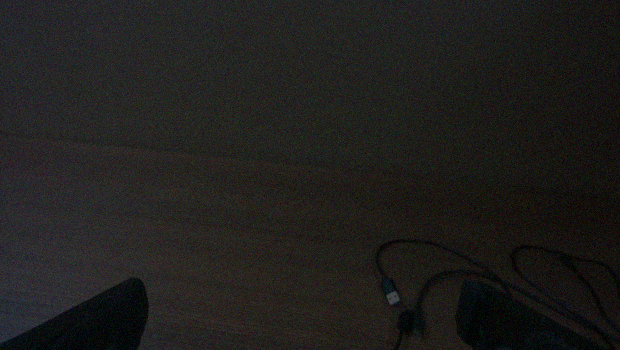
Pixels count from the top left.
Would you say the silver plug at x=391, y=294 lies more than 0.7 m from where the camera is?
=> No.
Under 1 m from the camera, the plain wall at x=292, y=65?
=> Yes.
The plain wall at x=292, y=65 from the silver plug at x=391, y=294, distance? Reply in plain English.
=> I get 0.410 m.
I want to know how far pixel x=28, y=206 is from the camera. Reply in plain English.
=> Close to 0.450 m.
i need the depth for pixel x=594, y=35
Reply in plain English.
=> It's 0.512 m away.
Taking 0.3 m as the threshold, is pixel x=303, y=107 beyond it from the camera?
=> Yes.
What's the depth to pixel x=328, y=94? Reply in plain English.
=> 0.593 m from the camera.
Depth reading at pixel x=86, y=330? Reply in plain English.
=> 0.069 m.
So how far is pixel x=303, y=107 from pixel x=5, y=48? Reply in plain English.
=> roughly 0.570 m
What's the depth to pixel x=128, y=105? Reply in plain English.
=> About 0.636 m from the camera.
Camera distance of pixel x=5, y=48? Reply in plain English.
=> Around 0.608 m.
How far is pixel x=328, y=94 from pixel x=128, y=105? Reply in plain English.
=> ~0.391 m
